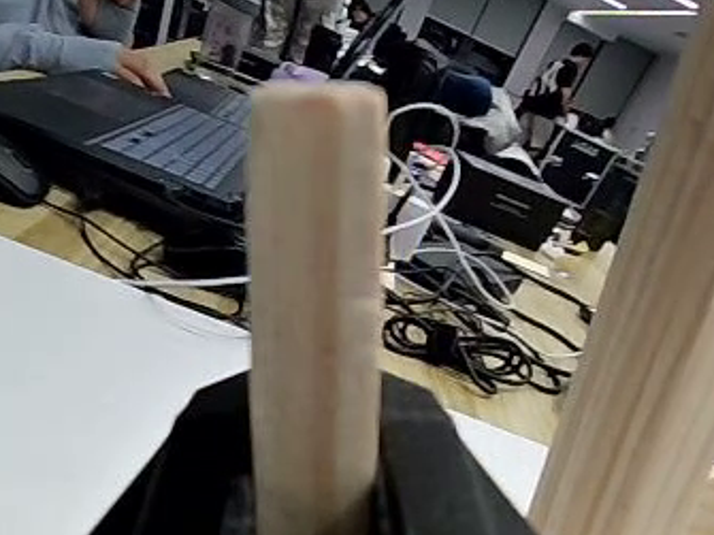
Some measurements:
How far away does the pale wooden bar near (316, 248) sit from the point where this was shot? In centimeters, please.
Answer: 6.3 centimeters
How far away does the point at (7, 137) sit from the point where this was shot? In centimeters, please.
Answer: 54.0 centimeters
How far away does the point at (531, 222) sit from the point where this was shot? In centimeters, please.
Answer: 113.5 centimeters
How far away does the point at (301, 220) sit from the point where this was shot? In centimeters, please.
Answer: 6.2 centimeters
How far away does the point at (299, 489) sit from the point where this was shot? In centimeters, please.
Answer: 6.4 centimeters
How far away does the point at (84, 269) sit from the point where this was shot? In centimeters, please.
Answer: 43.1 centimeters
